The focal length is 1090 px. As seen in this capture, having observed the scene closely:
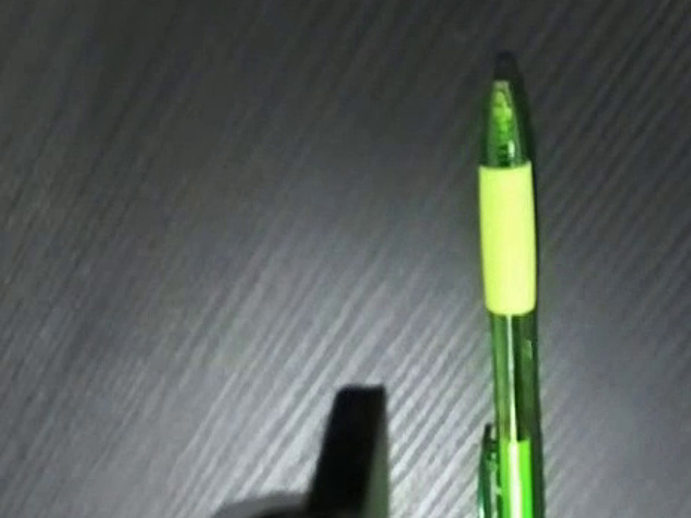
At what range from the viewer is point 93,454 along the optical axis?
0.27 m

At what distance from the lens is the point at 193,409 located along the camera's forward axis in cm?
26.0

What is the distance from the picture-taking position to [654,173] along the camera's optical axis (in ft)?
0.74

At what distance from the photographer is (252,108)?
0.764 ft

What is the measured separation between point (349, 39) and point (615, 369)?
9.3 centimetres

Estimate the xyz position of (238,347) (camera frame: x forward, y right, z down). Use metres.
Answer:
(0.253, -0.024, 0.020)

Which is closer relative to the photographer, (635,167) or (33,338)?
(635,167)

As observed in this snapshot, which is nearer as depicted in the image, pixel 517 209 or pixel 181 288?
pixel 517 209

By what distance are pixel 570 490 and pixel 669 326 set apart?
48 millimetres

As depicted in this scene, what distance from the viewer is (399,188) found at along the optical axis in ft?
0.77

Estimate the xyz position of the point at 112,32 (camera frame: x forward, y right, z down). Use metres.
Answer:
(0.232, -0.046, -0.046)

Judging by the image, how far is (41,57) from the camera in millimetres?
236

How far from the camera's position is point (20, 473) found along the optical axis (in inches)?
10.75

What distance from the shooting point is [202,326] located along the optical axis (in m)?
0.25

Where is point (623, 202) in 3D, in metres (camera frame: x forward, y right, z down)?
(0.229, 0.059, -0.012)

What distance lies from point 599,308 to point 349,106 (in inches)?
2.75

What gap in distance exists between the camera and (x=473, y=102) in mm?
225

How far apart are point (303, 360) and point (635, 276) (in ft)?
0.25

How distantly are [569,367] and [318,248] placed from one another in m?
0.06
